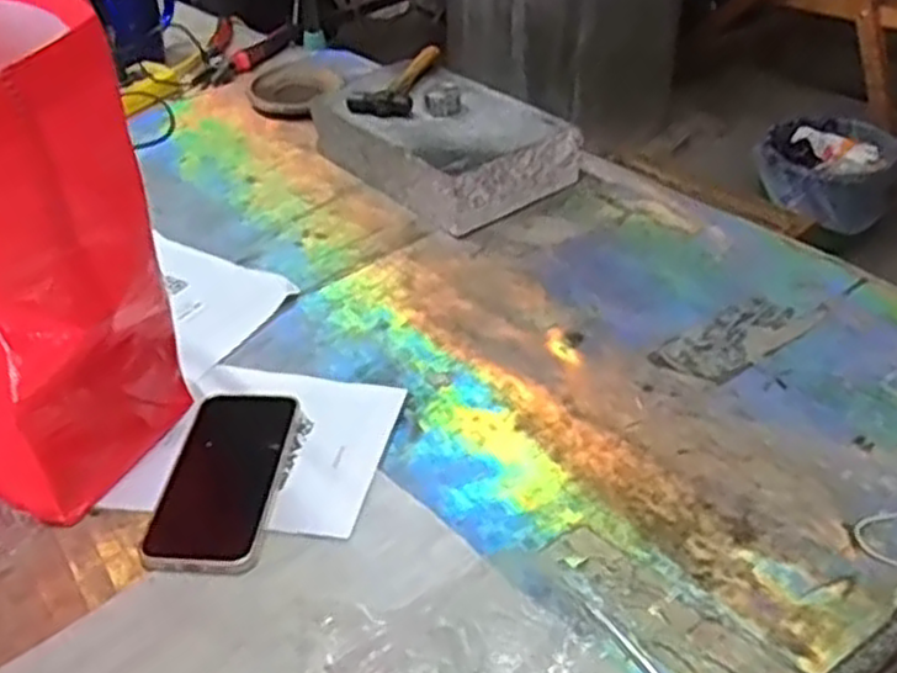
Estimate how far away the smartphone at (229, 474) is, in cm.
60.4
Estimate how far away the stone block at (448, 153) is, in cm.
90.7
